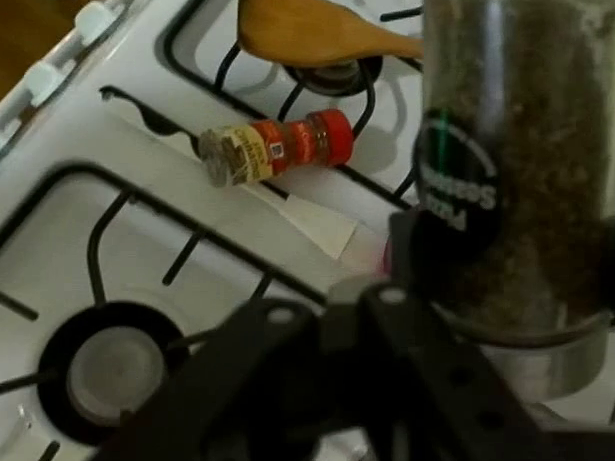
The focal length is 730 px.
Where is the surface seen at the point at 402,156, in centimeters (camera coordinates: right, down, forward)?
(8.4, -6.5, 63.6)

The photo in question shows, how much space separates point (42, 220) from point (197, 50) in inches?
7.23

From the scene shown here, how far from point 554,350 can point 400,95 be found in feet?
1.75

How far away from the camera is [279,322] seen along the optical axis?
11.7 cm

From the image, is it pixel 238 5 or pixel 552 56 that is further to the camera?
pixel 238 5

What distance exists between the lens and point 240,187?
57.6 centimetres

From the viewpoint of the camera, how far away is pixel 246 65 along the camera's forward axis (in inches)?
24.54

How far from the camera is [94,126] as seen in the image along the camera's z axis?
56.8 centimetres

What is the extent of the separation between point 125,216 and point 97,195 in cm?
2.6

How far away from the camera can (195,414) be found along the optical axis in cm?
9.8

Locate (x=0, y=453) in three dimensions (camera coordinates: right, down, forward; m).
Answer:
(-0.193, 0.141, 0.499)

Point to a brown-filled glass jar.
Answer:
[526, 119]

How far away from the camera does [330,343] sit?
12.1 centimetres

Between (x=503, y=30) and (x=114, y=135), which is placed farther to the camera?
(x=114, y=135)

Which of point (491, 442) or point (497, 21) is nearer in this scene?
point (491, 442)

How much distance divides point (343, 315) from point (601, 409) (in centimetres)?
54.6

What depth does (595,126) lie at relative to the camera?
0.420 feet

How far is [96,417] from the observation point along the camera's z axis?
20.26 inches
